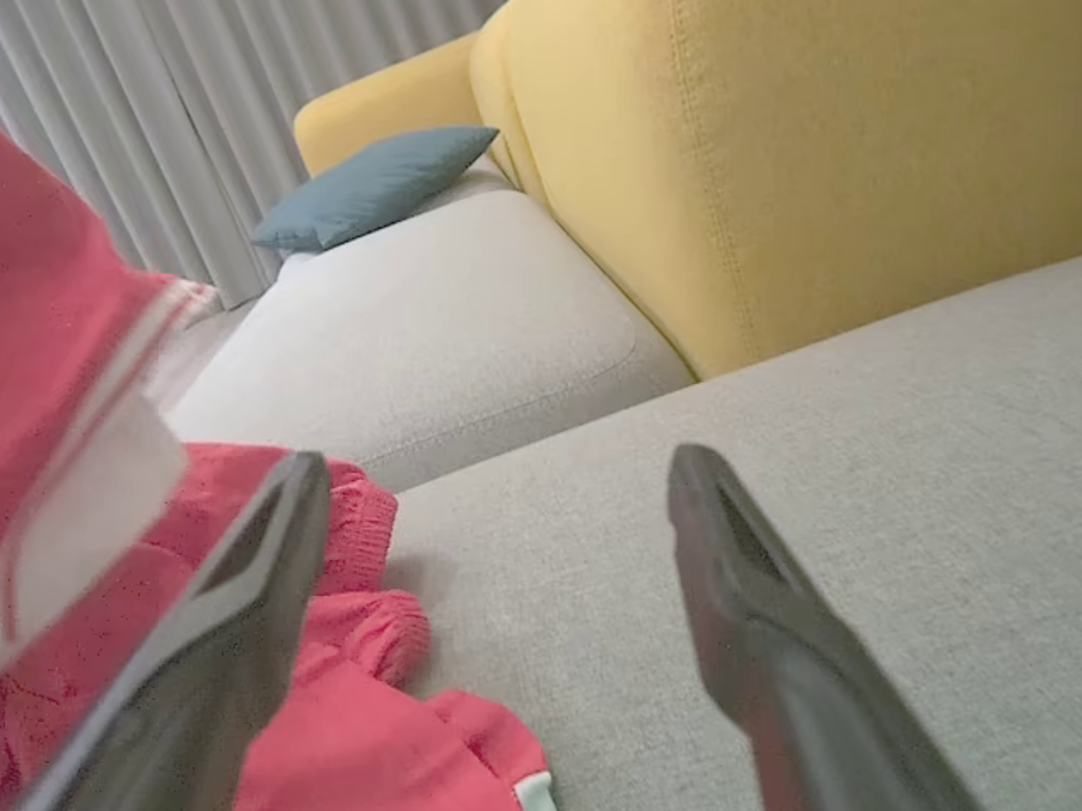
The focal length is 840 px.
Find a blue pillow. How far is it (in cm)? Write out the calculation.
Pixel: (360, 193)
Opposite edges: (272, 248), (482, 126)
Size in the image = √((482 - 272)² + (248 - 126)²) = 243 px
True size ≈ 52.7 cm
Depth = focal length × true size / size in the image = 840 × 52.7 / 243 = 182.2 cm
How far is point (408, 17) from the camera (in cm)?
346.8
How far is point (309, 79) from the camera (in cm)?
352.9
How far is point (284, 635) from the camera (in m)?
0.088
